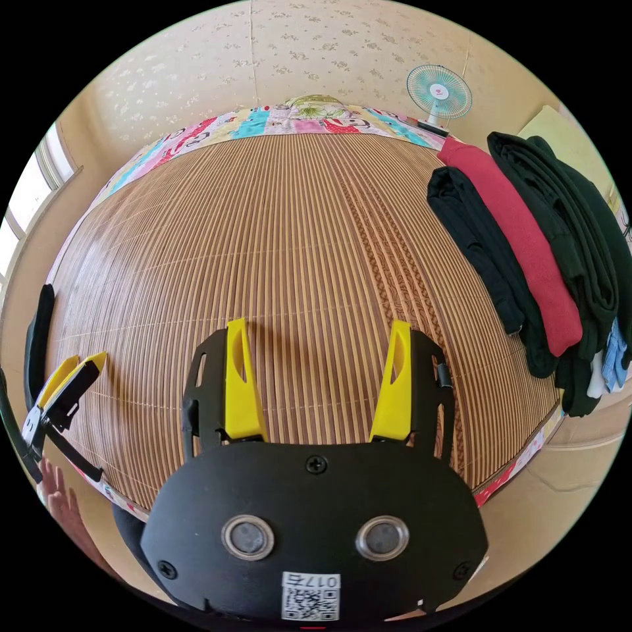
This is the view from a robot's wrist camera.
(1) Depth check: which is nearer the camera, pixel (175,210) or pixel (257,353)?
Solution: Pixel (257,353).
(2) Pixel (263,211) closer than 15 cm to the lens? (yes/no)
Solution: No.
(3) How far away from the viewer does pixel (286,372) sit?
Solution: 14.1 cm.
(4) Please estimate how far pixel (187,308) lies from pixel (286,372).
Solution: 11.6 cm.
(5) what depth is pixel (155,378) at
Solution: 13.2 cm.
(6) Pick the nearer of pixel (187,308) and pixel (166,421).
Solution: Pixel (166,421).
